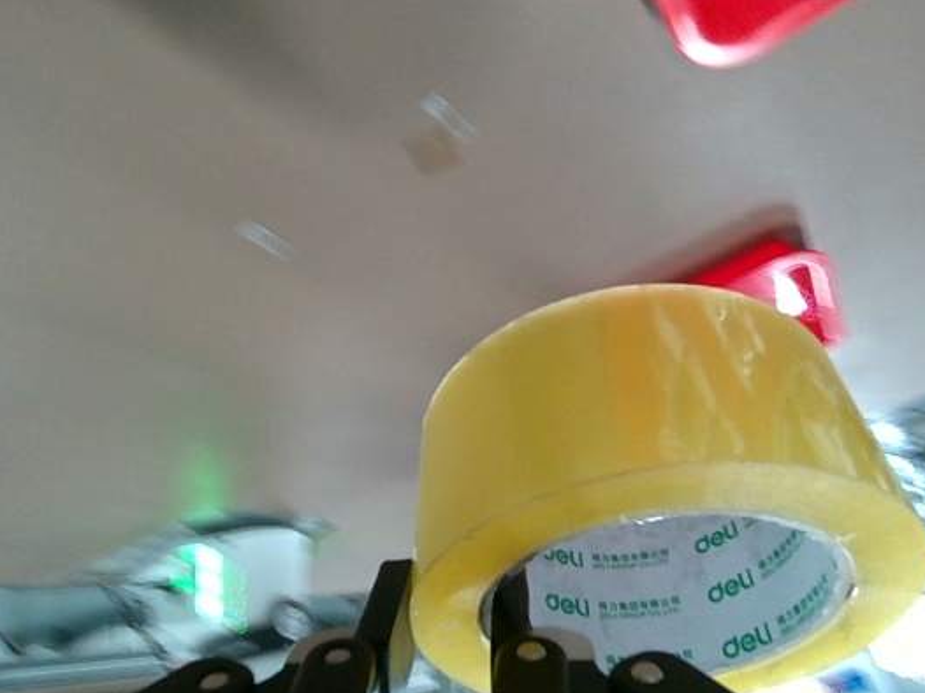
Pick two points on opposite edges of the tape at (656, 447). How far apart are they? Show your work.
Physical size: about 9.1 cm
Edges: (422, 490), (900, 487)
Size in pixels = sqrt((900 - 422)^2 + (490 - 487)^2) = 478 px
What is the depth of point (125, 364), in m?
0.482
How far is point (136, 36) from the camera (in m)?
0.284
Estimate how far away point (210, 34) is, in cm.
29.1
